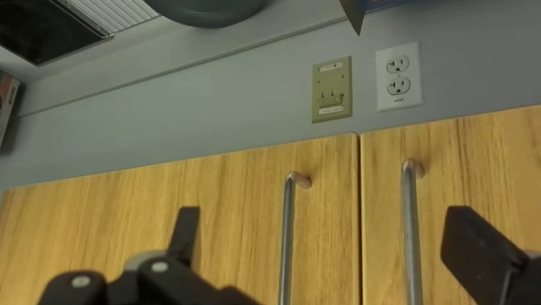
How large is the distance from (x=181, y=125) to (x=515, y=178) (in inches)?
30.06

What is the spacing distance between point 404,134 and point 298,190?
0.08 m

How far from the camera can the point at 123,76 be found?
3.628ft

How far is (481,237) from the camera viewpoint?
14.0 cm

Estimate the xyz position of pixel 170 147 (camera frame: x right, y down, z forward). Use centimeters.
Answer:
(-21.5, -1.0, 94.9)

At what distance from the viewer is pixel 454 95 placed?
69.7cm

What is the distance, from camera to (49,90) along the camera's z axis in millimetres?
1244

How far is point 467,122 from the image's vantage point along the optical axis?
29.9cm

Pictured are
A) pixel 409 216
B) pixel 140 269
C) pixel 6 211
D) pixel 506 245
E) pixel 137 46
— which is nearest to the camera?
pixel 140 269

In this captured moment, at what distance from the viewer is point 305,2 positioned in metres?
0.91

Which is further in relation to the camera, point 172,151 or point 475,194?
point 172,151

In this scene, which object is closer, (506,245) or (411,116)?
(506,245)

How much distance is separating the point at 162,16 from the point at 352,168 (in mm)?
819

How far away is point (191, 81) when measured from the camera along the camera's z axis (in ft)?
3.24

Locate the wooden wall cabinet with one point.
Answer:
(236,189)

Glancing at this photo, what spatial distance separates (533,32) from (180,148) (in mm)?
636

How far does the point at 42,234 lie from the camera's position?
0.46 metres

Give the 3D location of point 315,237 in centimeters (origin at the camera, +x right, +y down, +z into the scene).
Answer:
(3.2, 6.0, 32.0)
